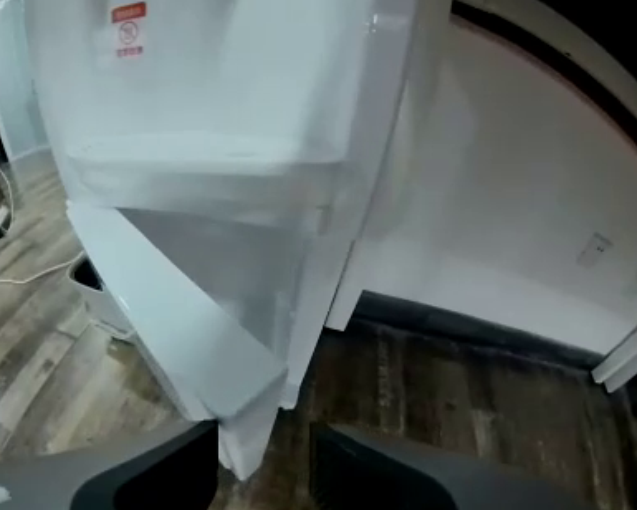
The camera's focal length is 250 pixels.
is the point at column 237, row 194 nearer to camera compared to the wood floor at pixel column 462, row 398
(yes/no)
yes
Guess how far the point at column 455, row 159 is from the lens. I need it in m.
I'd estimate 0.441 m.
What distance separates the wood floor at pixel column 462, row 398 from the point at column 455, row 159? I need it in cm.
~52.6 cm
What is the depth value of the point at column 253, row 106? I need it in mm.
That's 179 mm.
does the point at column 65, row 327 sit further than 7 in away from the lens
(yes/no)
yes
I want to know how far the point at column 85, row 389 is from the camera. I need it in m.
Close to 0.338 m.
